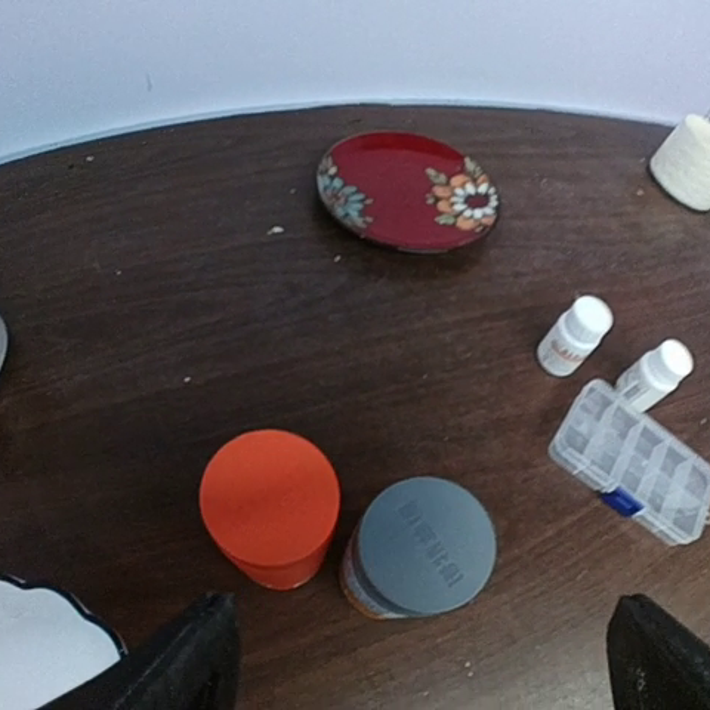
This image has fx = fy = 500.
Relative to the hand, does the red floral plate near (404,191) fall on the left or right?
left

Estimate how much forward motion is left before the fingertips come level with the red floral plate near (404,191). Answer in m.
0.374 metres

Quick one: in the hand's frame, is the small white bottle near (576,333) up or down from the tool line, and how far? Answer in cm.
down 2.3 centimetres

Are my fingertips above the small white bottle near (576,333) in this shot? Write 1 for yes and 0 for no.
0

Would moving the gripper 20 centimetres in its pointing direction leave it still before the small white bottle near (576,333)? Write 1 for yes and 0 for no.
1

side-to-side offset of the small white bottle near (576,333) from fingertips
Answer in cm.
right 10.0 centimetres

